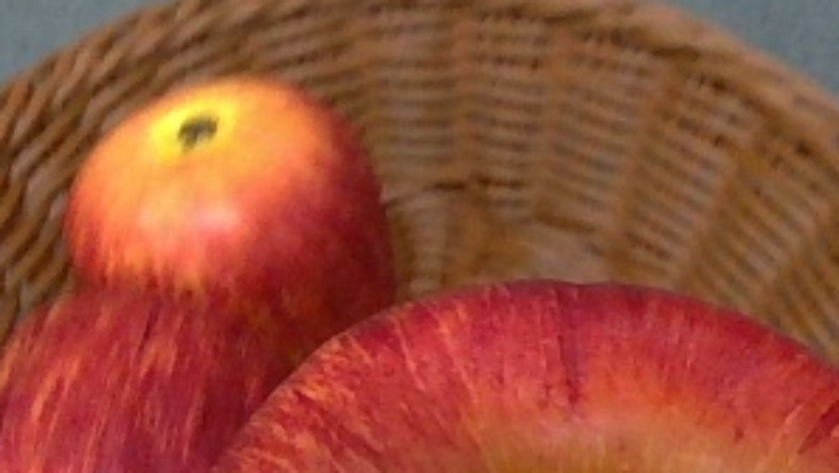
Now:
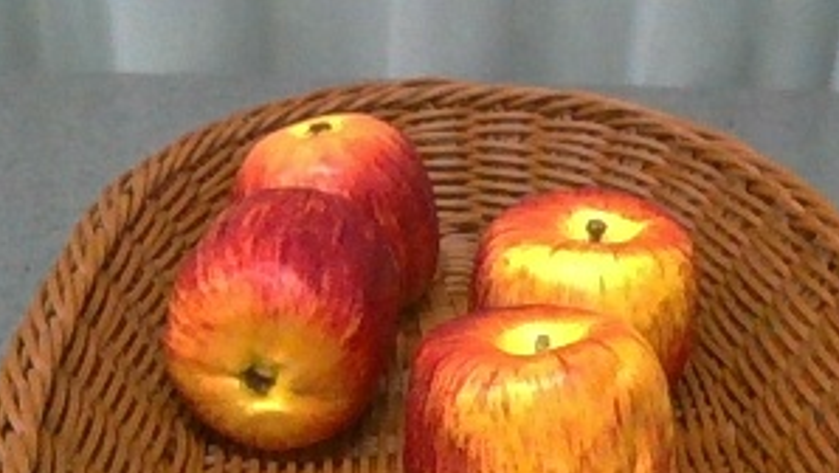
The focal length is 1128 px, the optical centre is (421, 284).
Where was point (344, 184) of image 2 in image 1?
[228, 262]
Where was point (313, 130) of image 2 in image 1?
[186, 138]
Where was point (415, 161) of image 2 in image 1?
[357, 168]
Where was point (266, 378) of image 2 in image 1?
out of view
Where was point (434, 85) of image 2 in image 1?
out of view
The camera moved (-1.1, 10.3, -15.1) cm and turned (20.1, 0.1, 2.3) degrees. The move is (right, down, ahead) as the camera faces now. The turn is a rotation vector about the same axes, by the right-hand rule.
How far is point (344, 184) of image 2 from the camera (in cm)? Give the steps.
Match in image 1: (228, 262)
Lens distortion: small
Without the rotation = (228, 262) rotated by (-20.1, -0.1, -2.3) degrees = (222, 681)
Parallax in y = 681 − 184 = 497 px
Pixels from centre = 681 − 284 = 397 px
Depth = (focal length × move down − pixels from centre × move ahead) / parallax = (1128 × 10.3 − 397 × (-15.1)) / 497 = (11618.4 − (-5994.7)) / 497 = 17613.1 / 497 = 35.4 cm
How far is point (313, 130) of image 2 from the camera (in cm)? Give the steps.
Match in image 1: (186, 138)
Lens distortion: small
Without the rotation = (186, 138) rotated by (-20.1, -0.1, -2.3) degrees = (182, 549)
Parallax in y = 549 − 130 = 419 px
Pixels from centre = 549 − 284 = 265 px
Depth = (focal length × move down − pixels from centre × move ahead) / parallax = (1128 × 10.3 − 265 × (-15.1)) / 419 = (11618.4 − (-4001.5)) / 419 = 15619.9 / 419 = 37.3 cm
